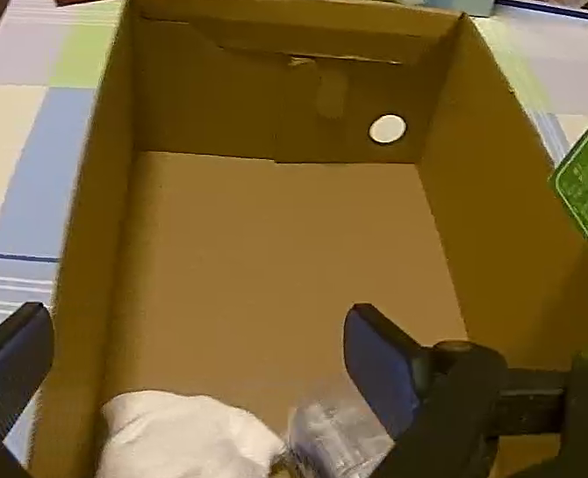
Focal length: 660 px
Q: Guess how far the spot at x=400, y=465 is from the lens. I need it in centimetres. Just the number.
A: 7.4
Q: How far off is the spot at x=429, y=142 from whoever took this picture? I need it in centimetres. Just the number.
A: 45.7
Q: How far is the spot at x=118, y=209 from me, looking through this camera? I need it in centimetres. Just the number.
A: 37.3
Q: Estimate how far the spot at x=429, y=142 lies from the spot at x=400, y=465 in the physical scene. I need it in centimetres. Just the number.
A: 40.3
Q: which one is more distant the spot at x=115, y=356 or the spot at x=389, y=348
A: spot at x=115, y=356
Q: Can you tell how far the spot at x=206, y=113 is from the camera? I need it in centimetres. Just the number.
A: 43.2
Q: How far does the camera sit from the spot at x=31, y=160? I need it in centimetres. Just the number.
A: 43.2
